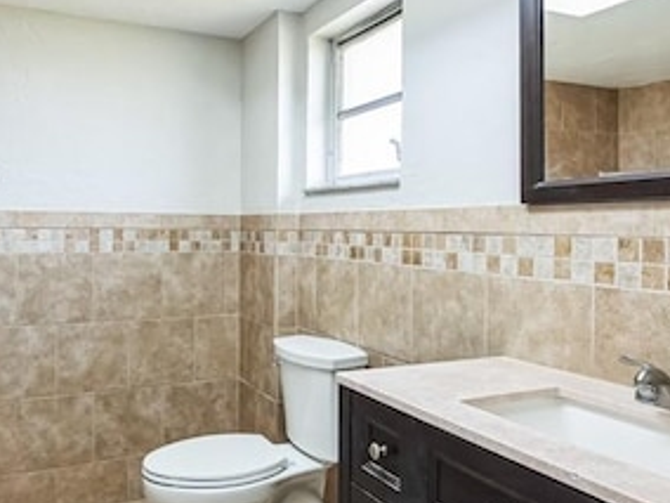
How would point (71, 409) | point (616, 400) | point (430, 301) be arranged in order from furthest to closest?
point (71, 409) → point (430, 301) → point (616, 400)

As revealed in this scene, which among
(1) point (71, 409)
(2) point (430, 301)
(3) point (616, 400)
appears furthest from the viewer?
(1) point (71, 409)

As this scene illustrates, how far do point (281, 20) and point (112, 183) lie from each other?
104 centimetres

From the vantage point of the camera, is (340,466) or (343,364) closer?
(340,466)

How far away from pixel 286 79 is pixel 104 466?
1872mm

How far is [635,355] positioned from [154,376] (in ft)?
6.76

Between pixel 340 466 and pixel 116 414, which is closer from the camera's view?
pixel 340 466

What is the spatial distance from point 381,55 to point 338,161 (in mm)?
457

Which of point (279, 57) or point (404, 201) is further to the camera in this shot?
point (279, 57)

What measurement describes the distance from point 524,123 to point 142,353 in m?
1.96

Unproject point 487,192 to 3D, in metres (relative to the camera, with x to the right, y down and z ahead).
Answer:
(0.40, -0.16, 1.72)

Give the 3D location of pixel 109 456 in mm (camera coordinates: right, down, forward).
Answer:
(-1007, 903, 2692)

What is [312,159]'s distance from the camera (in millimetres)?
2598

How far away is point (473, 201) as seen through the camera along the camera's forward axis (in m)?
1.76

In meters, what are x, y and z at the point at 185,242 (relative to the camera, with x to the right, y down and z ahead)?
(-0.72, -0.05, 2.87)

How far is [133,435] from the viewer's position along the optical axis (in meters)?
2.74

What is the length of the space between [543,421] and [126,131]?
213 cm

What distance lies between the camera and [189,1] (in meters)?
2.45

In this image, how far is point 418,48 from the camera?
194cm

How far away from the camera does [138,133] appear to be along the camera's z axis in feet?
9.02

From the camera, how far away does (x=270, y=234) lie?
277cm

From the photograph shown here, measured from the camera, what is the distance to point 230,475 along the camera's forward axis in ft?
6.27

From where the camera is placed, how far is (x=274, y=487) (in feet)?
6.57
